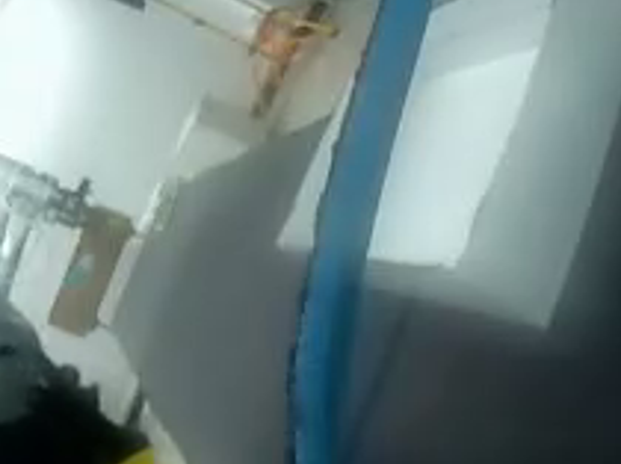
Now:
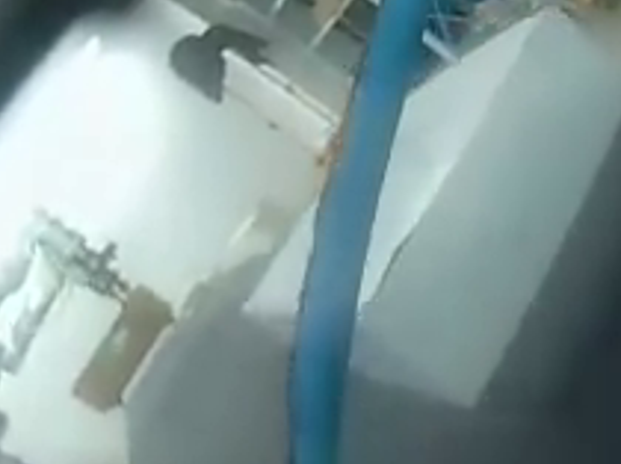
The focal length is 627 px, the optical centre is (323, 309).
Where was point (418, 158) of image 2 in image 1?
[456, 106]
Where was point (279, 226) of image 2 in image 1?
[227, 123]
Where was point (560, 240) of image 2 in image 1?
[594, 175]
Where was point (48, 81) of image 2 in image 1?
out of view
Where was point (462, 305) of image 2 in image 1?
[527, 246]
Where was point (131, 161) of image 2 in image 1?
[65, 83]
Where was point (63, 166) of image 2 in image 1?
out of view
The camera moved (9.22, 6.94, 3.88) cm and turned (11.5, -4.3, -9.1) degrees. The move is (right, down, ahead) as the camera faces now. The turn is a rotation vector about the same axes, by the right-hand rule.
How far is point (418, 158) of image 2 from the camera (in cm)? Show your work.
In image 1: (456, 106)
Lens distortion: too large to triangulate
Depth ≈ 46.1 cm
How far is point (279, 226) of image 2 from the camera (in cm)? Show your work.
In image 1: (227, 123)
Lens distortion: too large to triangulate
Depth ≈ 477.8 cm
